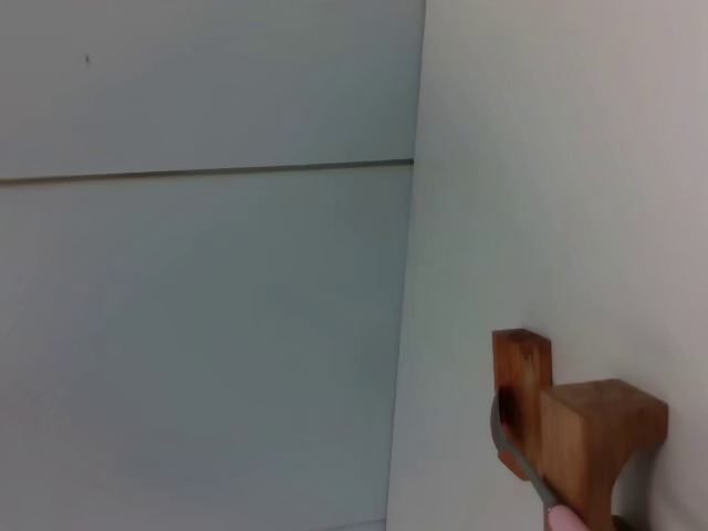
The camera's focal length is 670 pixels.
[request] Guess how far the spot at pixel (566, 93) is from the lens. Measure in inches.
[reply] 10.5
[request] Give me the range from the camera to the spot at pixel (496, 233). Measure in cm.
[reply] 35.0
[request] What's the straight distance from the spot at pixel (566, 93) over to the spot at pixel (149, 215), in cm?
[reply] 31.7
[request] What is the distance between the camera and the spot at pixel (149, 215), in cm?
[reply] 48.1
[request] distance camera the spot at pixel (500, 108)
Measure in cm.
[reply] 33.3
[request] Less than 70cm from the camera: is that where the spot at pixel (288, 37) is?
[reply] yes
